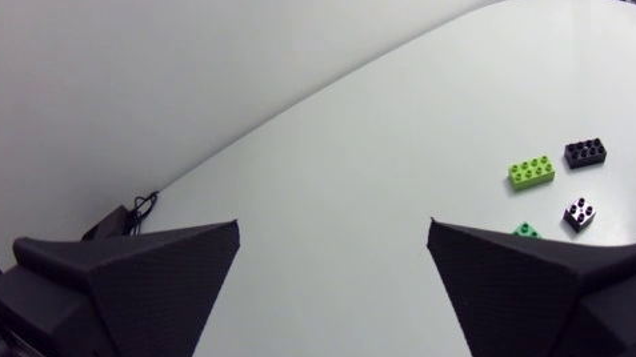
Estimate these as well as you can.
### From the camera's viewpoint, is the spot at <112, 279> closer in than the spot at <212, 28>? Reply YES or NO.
YES.

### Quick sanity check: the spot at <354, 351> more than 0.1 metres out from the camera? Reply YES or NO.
YES.

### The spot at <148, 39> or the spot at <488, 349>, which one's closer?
The spot at <488, 349>.

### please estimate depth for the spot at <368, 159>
0.522 metres.

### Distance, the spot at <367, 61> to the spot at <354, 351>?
0.719 metres.

